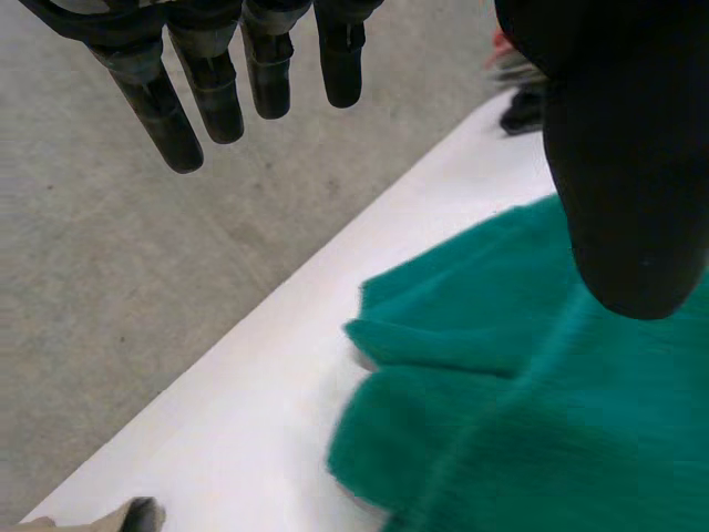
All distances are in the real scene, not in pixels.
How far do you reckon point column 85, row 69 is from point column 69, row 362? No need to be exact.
41 centimeters
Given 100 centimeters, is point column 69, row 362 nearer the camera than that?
yes
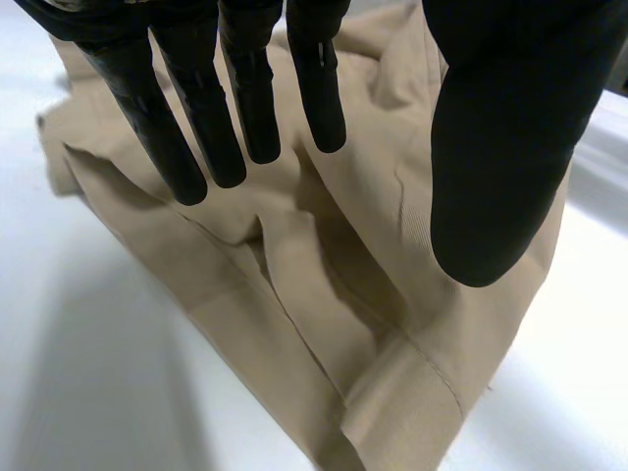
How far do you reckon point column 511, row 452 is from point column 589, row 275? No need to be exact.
21 centimeters
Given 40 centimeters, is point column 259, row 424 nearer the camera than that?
yes
